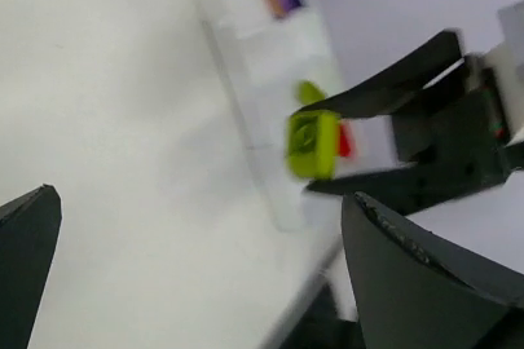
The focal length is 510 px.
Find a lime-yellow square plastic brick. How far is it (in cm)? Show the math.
Location: (312, 129)
Endpoints: (311, 179), (313, 112)
Size in the image = sqrt((313 - 311)**2 + (179 - 112)**2) = 67 px
Physical size ~ 5.1 cm
Depth = focal length * physical size / size in the image = 510 * 5.1 / 67 = 38.8 cm
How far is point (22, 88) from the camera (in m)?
0.43
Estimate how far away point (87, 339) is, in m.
0.44
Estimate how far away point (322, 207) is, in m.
0.78
